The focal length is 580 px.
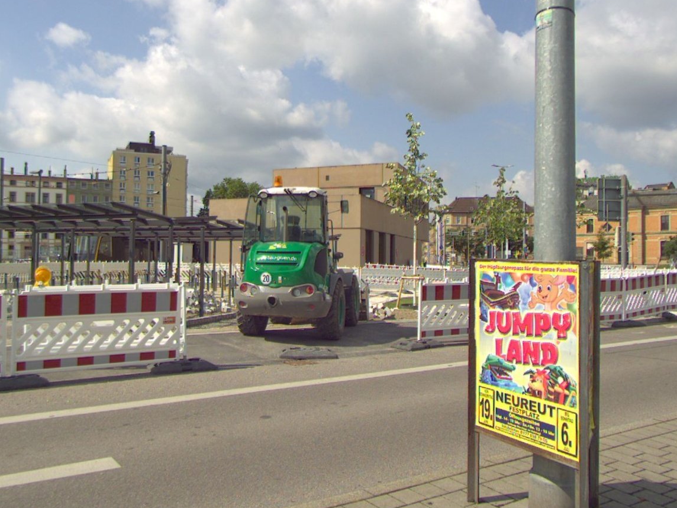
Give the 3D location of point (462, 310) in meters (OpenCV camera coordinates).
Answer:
(0.64, 0.28, 3.21)

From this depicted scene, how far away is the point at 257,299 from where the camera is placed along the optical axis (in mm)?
9822

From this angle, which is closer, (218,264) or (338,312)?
(338,312)

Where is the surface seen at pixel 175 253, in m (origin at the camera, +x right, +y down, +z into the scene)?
(-8.58, -0.01, 29.74)

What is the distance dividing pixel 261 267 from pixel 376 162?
30.8 meters

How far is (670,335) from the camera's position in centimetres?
1169

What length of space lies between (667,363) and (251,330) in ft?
21.1

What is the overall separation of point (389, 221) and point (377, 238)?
2.06 meters

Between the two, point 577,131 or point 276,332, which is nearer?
point 577,131

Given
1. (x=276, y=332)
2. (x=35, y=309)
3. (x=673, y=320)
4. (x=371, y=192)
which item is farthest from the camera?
(x=371, y=192)

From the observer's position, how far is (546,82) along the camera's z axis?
10.1 feet

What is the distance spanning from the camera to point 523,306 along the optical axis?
2.96 metres

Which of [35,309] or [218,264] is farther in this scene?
[218,264]

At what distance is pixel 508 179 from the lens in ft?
116

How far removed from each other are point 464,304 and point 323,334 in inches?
302

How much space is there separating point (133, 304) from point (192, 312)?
7.99m

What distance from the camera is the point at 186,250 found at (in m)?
30.4

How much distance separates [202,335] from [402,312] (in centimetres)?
615

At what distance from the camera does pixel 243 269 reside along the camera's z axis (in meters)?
10.1

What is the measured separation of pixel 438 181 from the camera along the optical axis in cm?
1912

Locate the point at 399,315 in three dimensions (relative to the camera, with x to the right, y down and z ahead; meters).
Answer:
(1.37, 1.38, 13.94)

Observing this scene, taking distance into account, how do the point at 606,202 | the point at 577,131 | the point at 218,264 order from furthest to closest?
the point at 606,202 → the point at 218,264 → the point at 577,131

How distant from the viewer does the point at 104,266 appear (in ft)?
84.9
